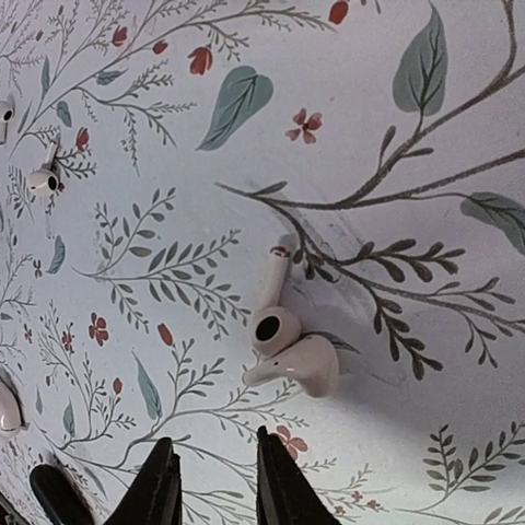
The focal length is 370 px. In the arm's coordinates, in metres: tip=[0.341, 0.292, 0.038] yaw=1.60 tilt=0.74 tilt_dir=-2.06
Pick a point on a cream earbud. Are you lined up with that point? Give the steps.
Cream earbud: at (42, 183)
Where the gripper would land if lowered vertically: (274, 408)
Error right in the picture ≈ -0.128 m
Error up in the picture ≈ 0.086 m
Picture right, in the arm's axes = (cos(yaw), sin(yaw)) = (cos(1.60), sin(1.60)) = (-0.029, 1.000)
Picture up, in the arm's axes = (-sin(yaw), cos(yaw)) = (-1.000, -0.029)
Move = error right * picture right + error up * picture up = -0.128 * (-0.029, 1.000) + 0.086 * (-1.000, -0.029) = (-0.082, -0.130) m
Target = tip + move = (0.341, 0.292) + (-0.082, -0.130) = (0.259, 0.162) m
Length of the move = sqrt((-0.082)^2 + (-0.130)^2) = 0.154 m
Lined up (within 0.02 m)? 0.154 >= 0.02, so no
